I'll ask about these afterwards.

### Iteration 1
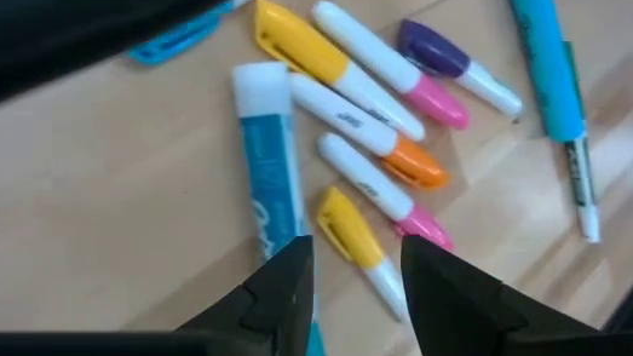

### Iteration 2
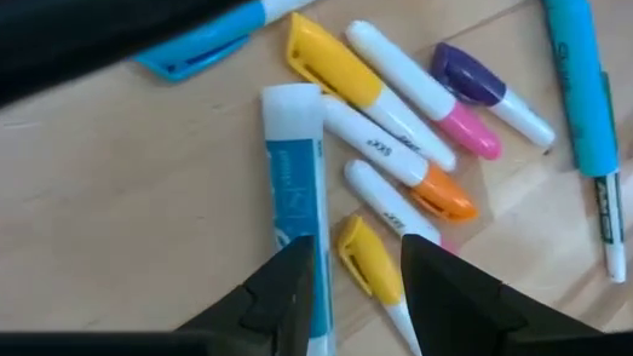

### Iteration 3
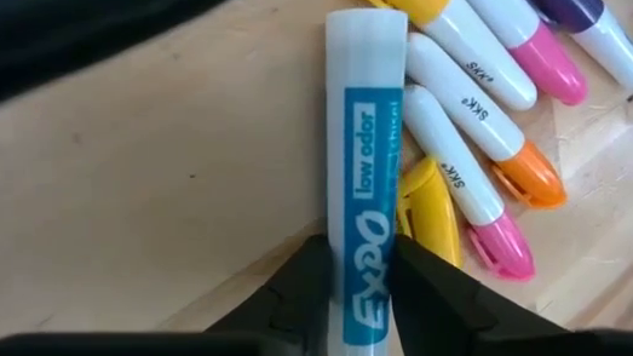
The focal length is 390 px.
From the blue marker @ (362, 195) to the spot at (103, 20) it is 6.3 centimetres.
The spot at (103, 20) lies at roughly 7.1 centimetres from the camera.
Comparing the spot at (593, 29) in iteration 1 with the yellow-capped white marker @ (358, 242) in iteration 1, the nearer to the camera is the yellow-capped white marker @ (358, 242) in iteration 1.
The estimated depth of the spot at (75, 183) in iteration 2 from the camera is 10.5 centimetres.
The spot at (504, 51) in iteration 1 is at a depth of 20.5 centimetres.
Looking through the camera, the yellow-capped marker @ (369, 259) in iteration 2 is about 14.5 centimetres away.
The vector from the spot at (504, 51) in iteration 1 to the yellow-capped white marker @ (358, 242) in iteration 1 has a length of 13.3 centimetres.
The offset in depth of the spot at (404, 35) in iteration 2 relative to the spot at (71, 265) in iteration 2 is 4.5 centimetres.
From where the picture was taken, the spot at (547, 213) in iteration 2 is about 21.0 centimetres away.
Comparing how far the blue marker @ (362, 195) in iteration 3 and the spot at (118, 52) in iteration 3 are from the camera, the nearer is the spot at (118, 52) in iteration 3.
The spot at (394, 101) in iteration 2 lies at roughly 14.1 centimetres from the camera.
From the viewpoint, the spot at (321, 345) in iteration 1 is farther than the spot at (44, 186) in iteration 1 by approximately 4.8 centimetres.
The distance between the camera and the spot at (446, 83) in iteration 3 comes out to 9.8 centimetres.
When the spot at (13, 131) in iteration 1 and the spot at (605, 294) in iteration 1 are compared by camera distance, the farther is the spot at (605, 294) in iteration 1.
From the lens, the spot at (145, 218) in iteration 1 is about 12.6 centimetres away.
